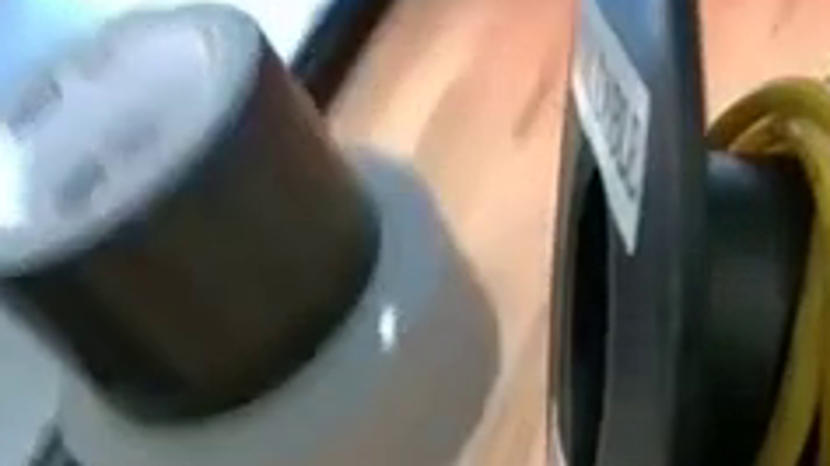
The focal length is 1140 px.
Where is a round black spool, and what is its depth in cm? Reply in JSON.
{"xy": [166, 211], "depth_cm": 27.9}
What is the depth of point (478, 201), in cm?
41.9
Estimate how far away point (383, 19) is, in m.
0.526
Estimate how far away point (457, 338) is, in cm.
34.2
